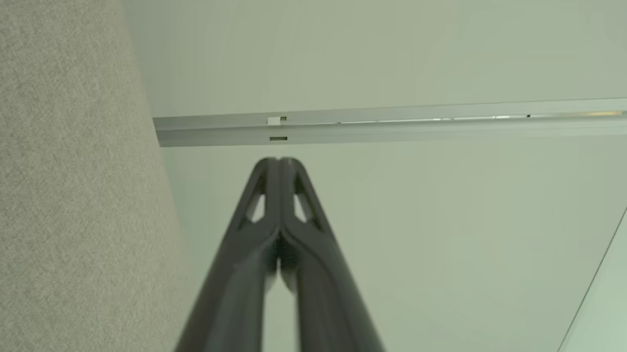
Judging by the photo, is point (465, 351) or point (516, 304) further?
point (465, 351)

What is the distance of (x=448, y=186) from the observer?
33.02 inches

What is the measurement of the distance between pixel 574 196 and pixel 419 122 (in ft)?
1.19

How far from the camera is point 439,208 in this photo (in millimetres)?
868

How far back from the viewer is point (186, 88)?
69.8 cm

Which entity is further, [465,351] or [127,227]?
[465,351]

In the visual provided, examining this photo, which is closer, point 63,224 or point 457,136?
point 63,224

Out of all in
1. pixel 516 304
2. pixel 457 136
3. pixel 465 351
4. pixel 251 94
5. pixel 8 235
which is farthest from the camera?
pixel 465 351

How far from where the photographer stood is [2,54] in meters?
0.17

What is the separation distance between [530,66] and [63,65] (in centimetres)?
72.3

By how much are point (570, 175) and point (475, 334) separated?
1.572ft

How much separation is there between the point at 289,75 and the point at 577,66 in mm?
489

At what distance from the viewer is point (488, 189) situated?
84.4 centimetres

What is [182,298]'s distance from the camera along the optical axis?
0.49 metres

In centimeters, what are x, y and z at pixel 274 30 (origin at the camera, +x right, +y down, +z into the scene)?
(-6.4, -24.0, 64.9)

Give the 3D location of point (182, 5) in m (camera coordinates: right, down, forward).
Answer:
(-0.210, -0.276, 0.613)

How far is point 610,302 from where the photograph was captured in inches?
40.72

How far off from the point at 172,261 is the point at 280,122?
37.7 centimetres

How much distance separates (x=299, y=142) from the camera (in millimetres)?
773

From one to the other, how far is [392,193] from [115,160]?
631 mm

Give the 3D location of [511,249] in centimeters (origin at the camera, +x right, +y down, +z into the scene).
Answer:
(42.1, 15.6, 93.1)

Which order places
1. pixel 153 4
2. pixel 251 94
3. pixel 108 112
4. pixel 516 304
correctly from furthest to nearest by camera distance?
pixel 516 304 → pixel 251 94 → pixel 153 4 → pixel 108 112

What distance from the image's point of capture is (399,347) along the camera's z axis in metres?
1.11
